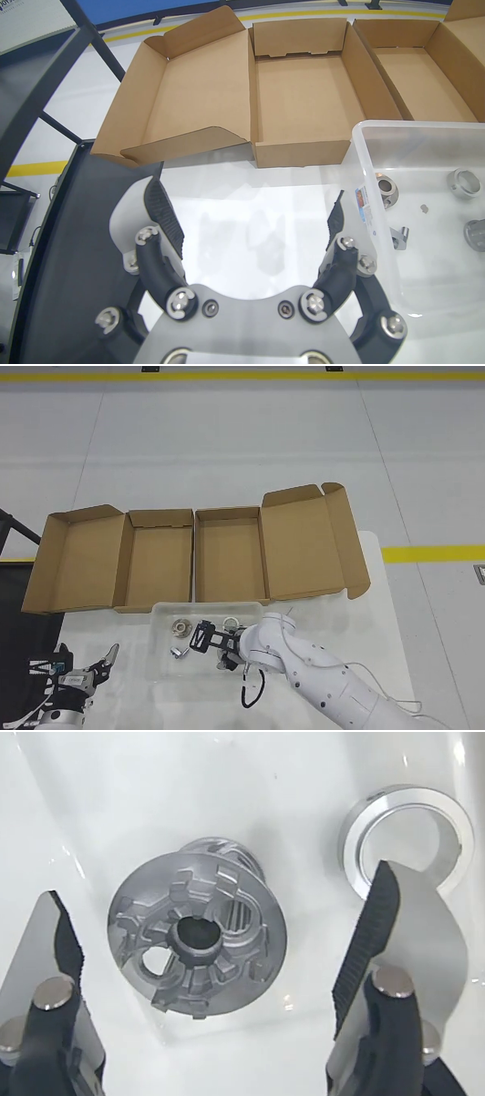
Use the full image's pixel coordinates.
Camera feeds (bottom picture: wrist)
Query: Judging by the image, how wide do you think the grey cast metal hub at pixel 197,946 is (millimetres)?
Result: 58 millimetres
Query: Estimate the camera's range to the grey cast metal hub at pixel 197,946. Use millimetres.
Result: 131 millimetres
